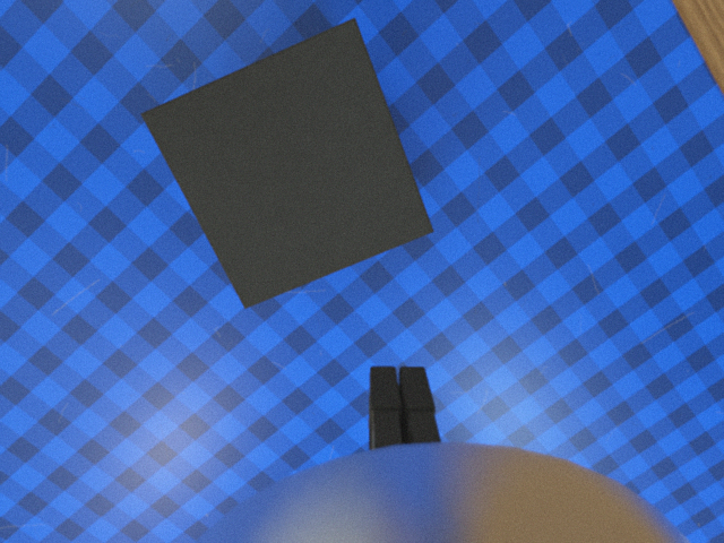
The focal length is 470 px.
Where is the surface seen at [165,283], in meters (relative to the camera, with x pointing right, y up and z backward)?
(-0.104, -0.006, -0.245)

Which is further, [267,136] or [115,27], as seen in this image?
[115,27]

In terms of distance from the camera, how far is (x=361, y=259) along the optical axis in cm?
17.2

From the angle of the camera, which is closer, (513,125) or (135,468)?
(513,125)

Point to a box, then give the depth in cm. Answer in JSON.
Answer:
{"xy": [293, 165], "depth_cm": 16.0}

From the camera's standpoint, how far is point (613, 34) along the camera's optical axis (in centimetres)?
21.9

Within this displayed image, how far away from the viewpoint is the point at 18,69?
0.211 meters

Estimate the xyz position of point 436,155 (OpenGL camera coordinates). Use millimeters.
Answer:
(37, 58, -232)

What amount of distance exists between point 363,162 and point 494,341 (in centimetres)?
15.1

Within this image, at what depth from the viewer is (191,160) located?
0.158 meters

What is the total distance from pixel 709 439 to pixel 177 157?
0.347 m

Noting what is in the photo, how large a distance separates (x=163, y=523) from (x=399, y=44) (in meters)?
0.310

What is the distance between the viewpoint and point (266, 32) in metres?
0.212

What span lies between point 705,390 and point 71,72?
38.6 centimetres

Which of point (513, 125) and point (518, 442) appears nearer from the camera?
point (513, 125)

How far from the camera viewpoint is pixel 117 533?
11.58 inches

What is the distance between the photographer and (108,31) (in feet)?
0.683

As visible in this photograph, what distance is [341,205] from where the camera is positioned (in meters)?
0.165
